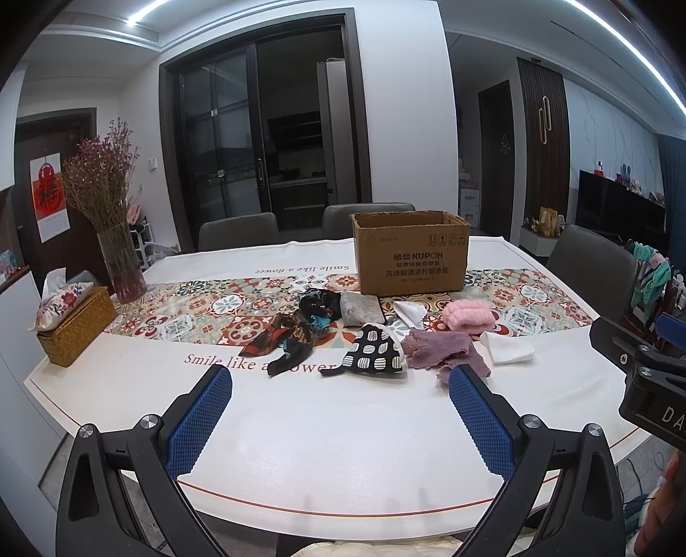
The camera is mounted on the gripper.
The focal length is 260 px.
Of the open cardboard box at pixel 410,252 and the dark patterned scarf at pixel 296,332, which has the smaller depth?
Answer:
dark patterned scarf
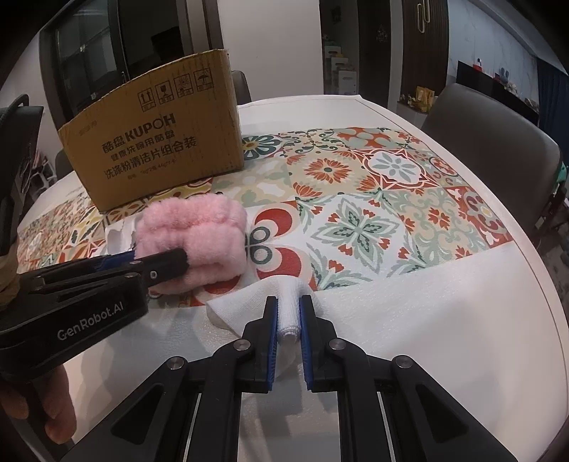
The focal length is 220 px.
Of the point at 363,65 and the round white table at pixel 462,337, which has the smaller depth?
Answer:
round white table at pixel 462,337
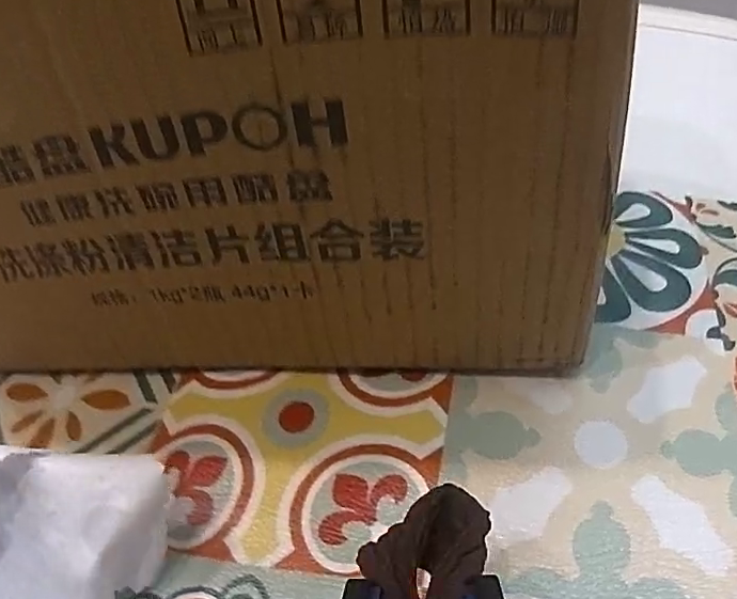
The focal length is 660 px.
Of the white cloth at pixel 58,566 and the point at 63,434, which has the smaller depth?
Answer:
white cloth at pixel 58,566
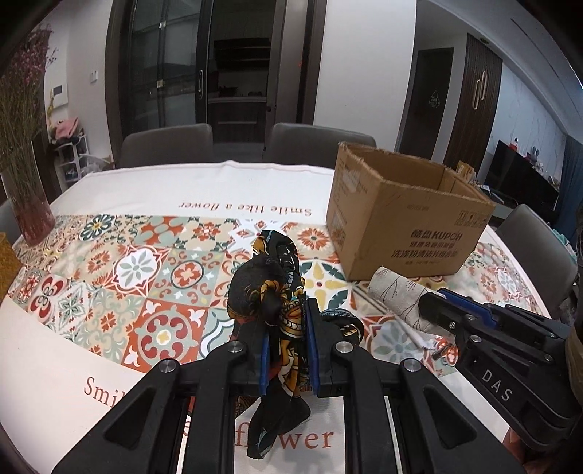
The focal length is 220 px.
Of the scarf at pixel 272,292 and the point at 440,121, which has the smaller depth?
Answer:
scarf at pixel 272,292
